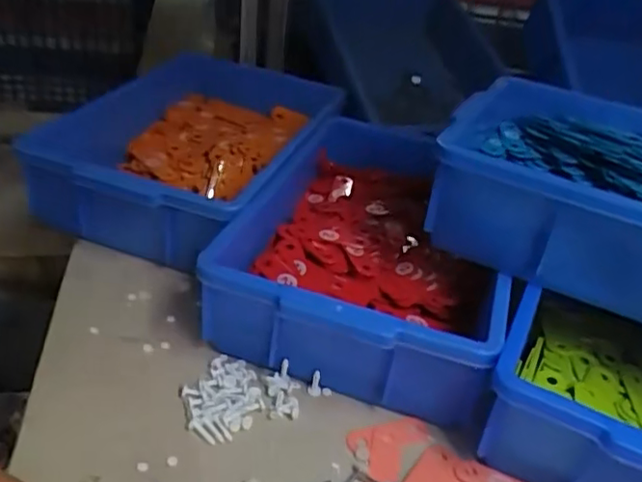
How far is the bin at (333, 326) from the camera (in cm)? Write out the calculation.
Edge pixels: (197, 259), (501, 352)
Real size ≈ 31.1 cm
Size in pixels = √((501 - 197)² + (352 - 259)²) = 318 px
Focal length ≈ 630 px
Depth = focal length × real size / size in pixels = 630 × 31.1 / 318 = 61.6 cm
